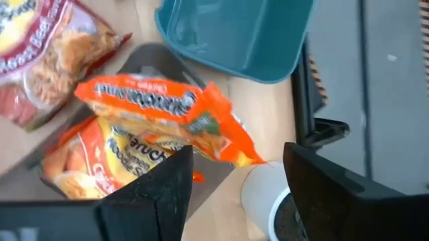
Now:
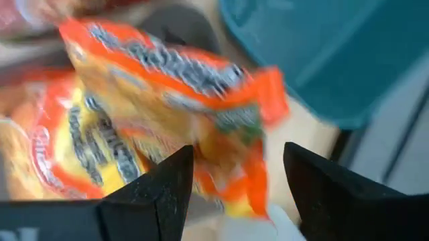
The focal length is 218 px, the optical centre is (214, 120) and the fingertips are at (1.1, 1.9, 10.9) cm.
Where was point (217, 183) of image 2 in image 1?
[215, 155]
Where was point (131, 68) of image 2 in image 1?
[132, 109]
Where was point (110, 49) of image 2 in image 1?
[115, 98]
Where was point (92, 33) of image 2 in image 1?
[98, 88]
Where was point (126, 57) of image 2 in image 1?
[127, 102]
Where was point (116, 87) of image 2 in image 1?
[128, 120]
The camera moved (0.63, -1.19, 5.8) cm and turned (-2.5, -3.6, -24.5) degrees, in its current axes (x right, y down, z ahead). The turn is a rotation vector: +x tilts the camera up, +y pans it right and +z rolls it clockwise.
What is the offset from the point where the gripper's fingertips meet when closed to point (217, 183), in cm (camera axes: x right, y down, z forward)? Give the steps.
In image 1: (215, 155)
Lens distortion: small
Corrected for the turn = (215, 155) rotated by (2.5, 3.6, 24.5) degrees = (216, 146)
Shift in y = 146 - 183 = -37 px
Pixels from centre = 146 - 120 = 26 px
Depth = (focal length * move down - pixels from centre * move ahead) / shift = (218 * (-1.19) - 26 * 5.8) / (-37) = (-259.42 - 150.8) / (-37) = -410.22 / (-37) = 11.1 cm
Right of the camera = (x - centre x) * depth / focal length = (217 - 214) * 11.1 / 218 = 0.2 cm
Down from the camera = (y - centre y) * depth / focal length = (183 - 120) * 11.1 / 218 = 3.2 cm
From the fingertips = (right, down, depth) - fingertips = (0.2, 3.2, 11.1) - (1.1, 1.9, 10.9) = (-0.9, 1.3, 0.2) cm
Would the fingertips close on that exact spot? maybe
